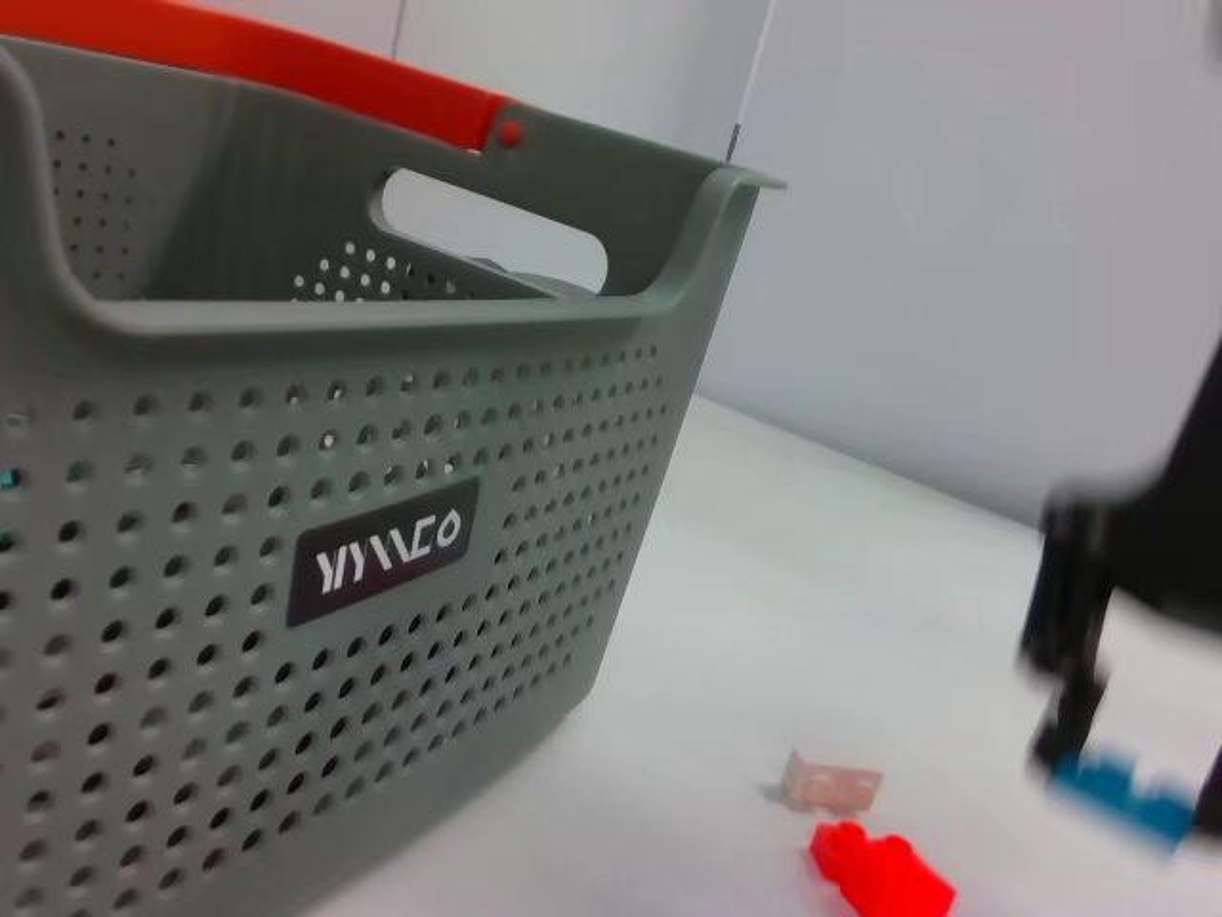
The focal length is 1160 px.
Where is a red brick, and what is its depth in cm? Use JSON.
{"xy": [879, 874], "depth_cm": 34.5}
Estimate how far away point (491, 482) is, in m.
0.28
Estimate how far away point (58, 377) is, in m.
0.17
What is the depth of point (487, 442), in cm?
27.1
